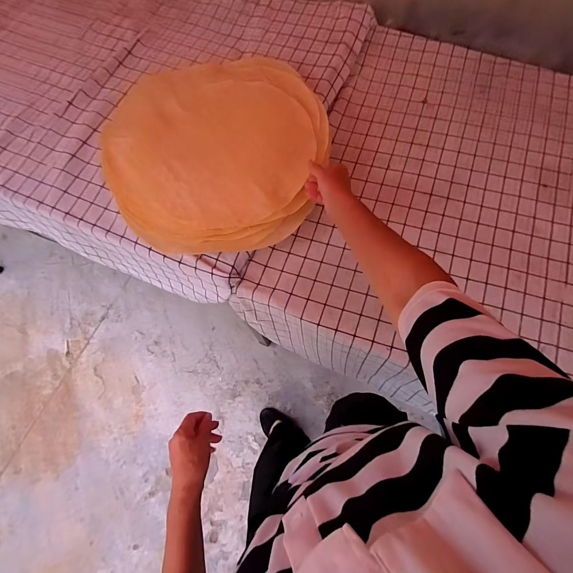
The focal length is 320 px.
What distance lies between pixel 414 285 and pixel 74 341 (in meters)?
1.464

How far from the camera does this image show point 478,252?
62.1 centimetres

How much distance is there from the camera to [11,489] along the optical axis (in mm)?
1183

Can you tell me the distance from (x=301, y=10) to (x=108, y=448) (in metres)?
1.567

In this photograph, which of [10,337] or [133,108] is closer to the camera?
[133,108]

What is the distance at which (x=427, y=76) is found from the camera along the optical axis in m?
0.771

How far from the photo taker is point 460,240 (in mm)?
631

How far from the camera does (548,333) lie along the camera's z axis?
567 millimetres

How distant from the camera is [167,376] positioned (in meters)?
1.301

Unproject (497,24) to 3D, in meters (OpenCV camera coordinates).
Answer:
(0.522, -0.649, 0.788)

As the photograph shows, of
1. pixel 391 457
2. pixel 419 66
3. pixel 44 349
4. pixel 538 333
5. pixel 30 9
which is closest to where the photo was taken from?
pixel 391 457

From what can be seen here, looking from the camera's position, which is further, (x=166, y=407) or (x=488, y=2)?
(x=166, y=407)

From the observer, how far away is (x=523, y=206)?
64.5 cm

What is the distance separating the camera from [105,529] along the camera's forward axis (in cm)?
110.9

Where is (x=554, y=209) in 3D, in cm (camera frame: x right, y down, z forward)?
(54.2, -15.6, 64.4)

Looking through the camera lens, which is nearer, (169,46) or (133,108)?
(133,108)

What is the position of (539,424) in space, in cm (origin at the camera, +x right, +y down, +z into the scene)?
(13.5, 7.3, 16.9)

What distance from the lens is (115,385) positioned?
1292mm

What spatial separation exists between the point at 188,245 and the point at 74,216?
25.4 centimetres

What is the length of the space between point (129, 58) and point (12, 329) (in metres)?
1.271

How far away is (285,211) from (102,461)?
1.211 metres

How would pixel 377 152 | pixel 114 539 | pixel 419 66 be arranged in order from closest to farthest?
pixel 377 152
pixel 419 66
pixel 114 539

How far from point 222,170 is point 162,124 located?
16.6cm
